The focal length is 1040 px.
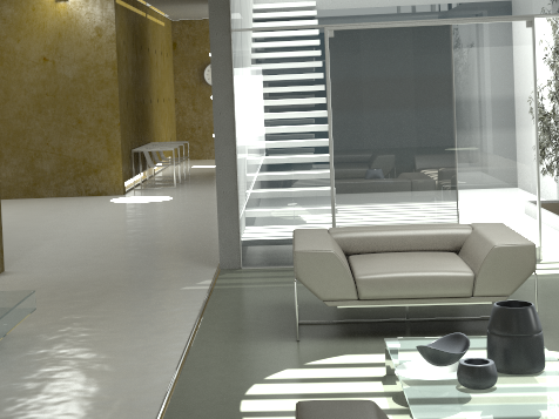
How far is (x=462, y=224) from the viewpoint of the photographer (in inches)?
290

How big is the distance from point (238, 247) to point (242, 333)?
2.51 meters

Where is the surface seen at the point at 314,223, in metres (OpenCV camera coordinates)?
(0.30, 0.12, 9.27)

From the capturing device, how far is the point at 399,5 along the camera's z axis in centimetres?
904

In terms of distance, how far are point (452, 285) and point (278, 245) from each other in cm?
299

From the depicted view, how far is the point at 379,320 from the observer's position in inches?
278

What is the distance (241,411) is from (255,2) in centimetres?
475

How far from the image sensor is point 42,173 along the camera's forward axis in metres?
16.4

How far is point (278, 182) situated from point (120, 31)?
8.26 meters

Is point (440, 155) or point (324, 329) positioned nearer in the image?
point (324, 329)

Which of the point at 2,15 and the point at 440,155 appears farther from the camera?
the point at 2,15

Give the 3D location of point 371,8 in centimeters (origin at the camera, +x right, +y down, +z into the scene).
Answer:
(80, -175, 905)

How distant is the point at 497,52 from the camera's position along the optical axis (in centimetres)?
904

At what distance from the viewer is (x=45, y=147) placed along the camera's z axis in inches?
645

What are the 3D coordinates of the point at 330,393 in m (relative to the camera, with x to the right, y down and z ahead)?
(0.26, 0.94, 5.48)

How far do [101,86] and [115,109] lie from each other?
43 centimetres

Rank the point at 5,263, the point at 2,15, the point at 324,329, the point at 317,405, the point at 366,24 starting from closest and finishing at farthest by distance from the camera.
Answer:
the point at 317,405 → the point at 324,329 → the point at 366,24 → the point at 5,263 → the point at 2,15

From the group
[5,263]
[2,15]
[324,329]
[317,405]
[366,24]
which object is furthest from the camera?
[2,15]

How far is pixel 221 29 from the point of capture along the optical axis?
9083 mm

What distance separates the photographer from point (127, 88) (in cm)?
1718

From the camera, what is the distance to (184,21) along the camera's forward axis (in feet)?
78.7

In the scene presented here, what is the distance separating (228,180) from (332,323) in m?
2.53
